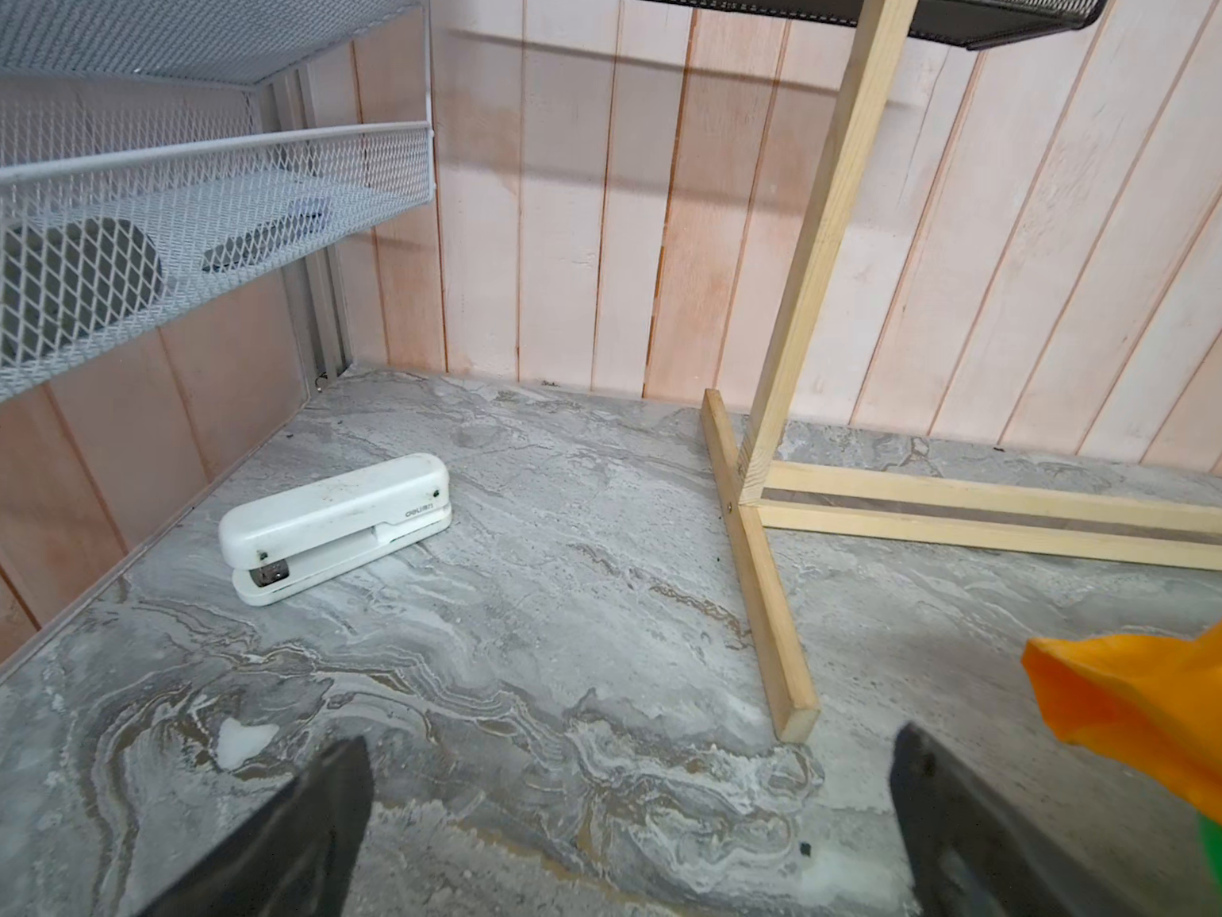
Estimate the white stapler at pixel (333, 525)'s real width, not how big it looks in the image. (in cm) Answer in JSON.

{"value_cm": 4.4}

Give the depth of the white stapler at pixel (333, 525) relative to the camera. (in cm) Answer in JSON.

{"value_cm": 25.2}

